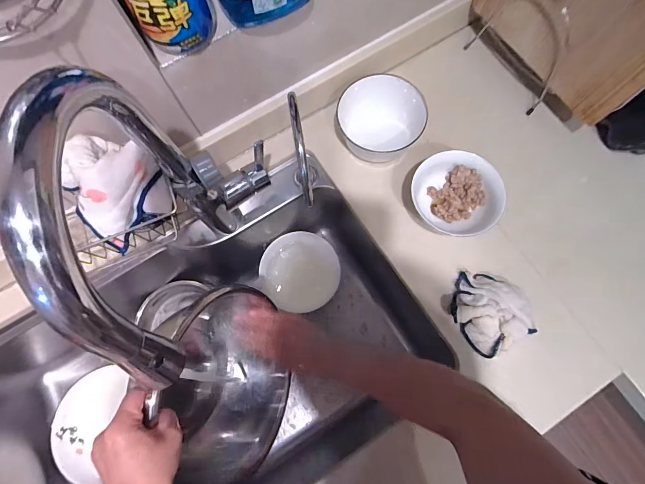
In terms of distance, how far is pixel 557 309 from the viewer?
0.48m

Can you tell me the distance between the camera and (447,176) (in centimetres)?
51.1

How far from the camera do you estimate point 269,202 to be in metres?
0.57

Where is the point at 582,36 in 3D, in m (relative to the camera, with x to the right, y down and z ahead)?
(0.348, -0.275, 0.457)

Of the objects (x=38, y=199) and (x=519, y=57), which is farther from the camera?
(x=519, y=57)

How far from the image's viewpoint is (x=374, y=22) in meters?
0.51

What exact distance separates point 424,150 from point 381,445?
43.2 cm

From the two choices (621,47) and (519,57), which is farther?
(519,57)

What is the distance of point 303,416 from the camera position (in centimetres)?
63.3

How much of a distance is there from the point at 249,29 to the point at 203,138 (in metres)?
0.17

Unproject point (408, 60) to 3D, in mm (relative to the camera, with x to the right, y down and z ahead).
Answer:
(151, -320, 601)

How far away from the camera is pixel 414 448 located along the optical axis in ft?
1.44

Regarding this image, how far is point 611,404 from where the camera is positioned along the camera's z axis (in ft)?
1.82

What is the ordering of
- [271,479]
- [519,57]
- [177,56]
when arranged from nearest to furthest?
[177,56]
[519,57]
[271,479]

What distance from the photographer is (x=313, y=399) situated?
65.7 cm

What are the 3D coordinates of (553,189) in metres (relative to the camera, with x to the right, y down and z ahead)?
(0.424, -0.097, 0.628)

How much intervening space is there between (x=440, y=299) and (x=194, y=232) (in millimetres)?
399

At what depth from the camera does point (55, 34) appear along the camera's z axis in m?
0.30

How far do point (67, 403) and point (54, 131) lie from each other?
26.00 inches

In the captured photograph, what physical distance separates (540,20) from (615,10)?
9.7 cm

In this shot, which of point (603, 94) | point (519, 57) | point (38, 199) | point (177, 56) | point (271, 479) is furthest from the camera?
point (271, 479)

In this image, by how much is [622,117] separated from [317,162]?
1.490ft

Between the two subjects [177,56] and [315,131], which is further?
[315,131]
